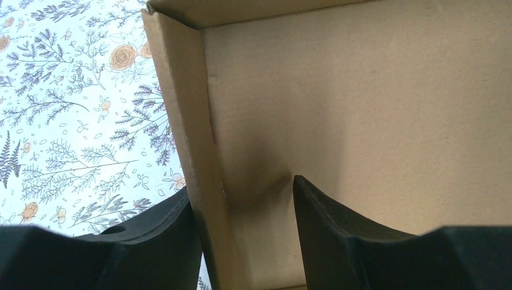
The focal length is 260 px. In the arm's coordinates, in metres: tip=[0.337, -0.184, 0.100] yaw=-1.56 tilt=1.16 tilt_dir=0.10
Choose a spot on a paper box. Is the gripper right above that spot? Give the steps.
Paper box: at (351, 95)
Spot straight below the gripper: (256, 182)
Offset right in the picture ≈ 0.057 m
Offset up in the picture ≈ 0.045 m
Picture right, in the arm's axes = (cos(yaw), sin(yaw)) = (cos(-1.56), sin(-1.56)) = (0.011, -1.000)
Picture up, in the arm's axes = (-sin(yaw), cos(yaw)) = (1.000, 0.011)
Move = offset right × picture right + offset up × picture up = 0.057 × (0.011, -1.000) + 0.045 × (1.000, 0.011) = (0.046, -0.057) m
New position = tip + move = (0.337, -0.184) + (0.046, -0.057) = (0.383, -0.241) m
Distance to move = √(0.046² + (-0.057)²) = 0.073 m
Lined up (within 0.02 m)? 0.073 ≥ 0.02, so no
